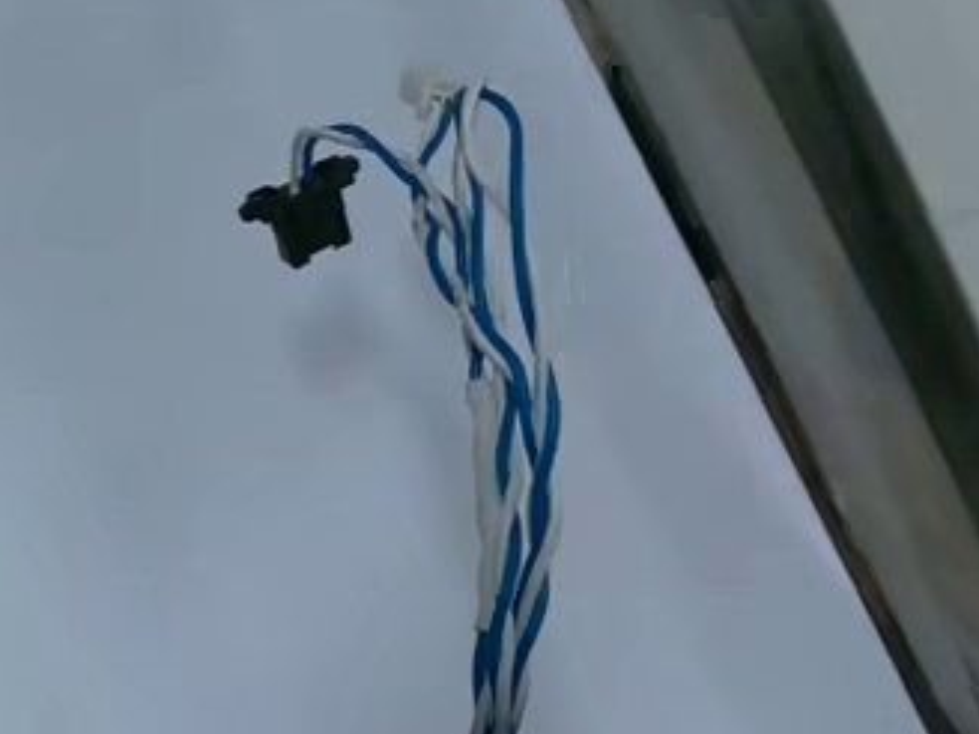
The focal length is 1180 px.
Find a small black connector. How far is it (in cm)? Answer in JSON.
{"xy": [296, 207], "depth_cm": 17.1}
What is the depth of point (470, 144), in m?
0.17
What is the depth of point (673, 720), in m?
0.18
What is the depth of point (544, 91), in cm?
17.5
